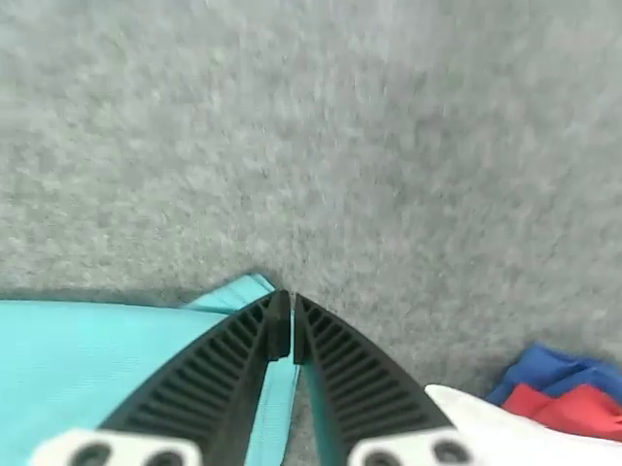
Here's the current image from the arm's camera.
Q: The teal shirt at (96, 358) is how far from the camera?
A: about 0.229 meters
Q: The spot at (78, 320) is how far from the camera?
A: about 0.229 meters
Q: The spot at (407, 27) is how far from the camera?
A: about 0.244 meters
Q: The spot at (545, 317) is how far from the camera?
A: about 0.251 meters
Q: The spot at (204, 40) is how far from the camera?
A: about 0.234 meters
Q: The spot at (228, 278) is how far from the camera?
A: about 0.236 meters
